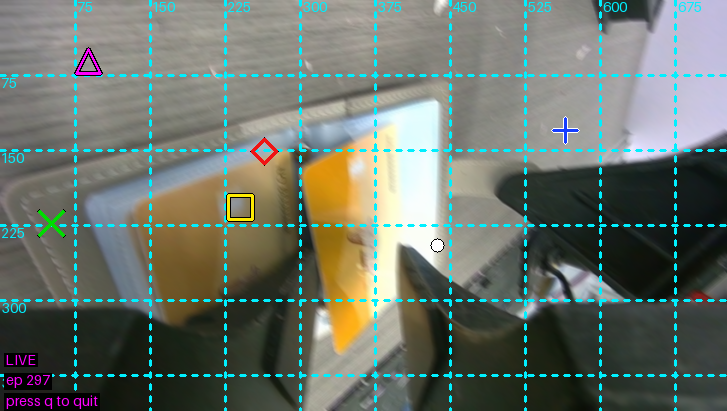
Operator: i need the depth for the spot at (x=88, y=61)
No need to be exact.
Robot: 87 millimetres
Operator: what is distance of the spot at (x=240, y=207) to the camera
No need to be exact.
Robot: 117 millimetres
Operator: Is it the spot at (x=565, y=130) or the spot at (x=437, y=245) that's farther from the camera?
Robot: The spot at (x=565, y=130)
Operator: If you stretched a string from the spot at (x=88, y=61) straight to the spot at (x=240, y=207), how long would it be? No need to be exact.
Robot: 53 millimetres
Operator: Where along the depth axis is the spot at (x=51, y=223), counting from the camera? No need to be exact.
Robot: 90 millimetres
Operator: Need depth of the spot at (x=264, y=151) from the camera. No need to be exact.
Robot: 121 millimetres
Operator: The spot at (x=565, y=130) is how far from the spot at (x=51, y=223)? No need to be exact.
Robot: 391 millimetres
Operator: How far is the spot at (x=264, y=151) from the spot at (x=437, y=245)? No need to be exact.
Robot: 131 millimetres
